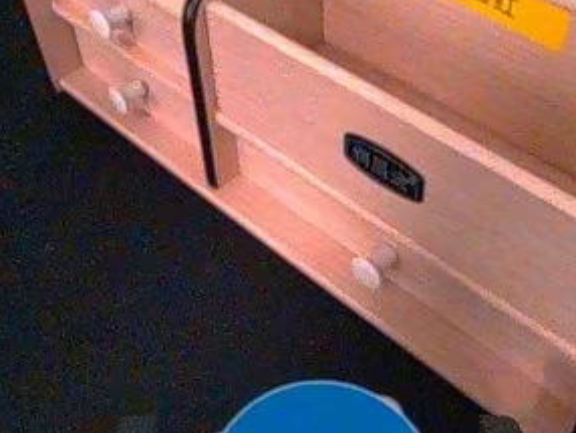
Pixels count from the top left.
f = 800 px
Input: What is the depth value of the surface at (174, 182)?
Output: 0.332 m
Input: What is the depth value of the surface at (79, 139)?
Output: 0.352 m
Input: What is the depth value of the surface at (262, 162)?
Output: 0.295 m
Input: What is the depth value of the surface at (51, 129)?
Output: 0.357 m
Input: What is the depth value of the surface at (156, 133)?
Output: 0.339 m
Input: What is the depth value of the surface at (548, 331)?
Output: 0.221 m
